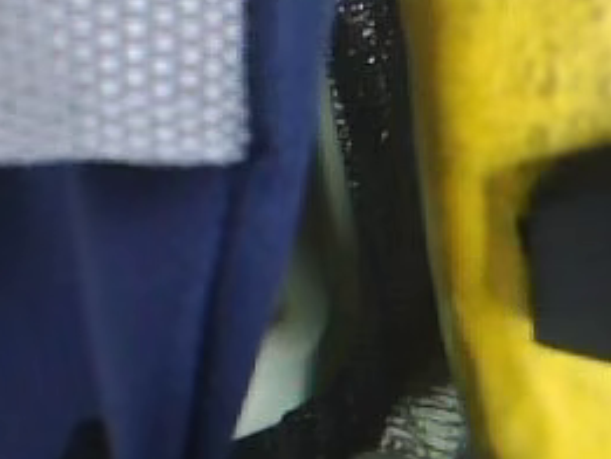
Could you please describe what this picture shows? It is a blurry close-up of dark blue material with a pale grey dotted-texture patch on the left, a shiny black strip in the middle, and a yellow object with a dark patch on the right.
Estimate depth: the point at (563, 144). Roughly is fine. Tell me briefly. Approximately 143 mm.
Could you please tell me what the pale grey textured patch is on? The dark blue material
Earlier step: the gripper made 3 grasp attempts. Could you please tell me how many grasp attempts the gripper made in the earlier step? 3 grasp attempts
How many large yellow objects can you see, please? One
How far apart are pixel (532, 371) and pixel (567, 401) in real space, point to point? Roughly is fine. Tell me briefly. 6 mm or so.
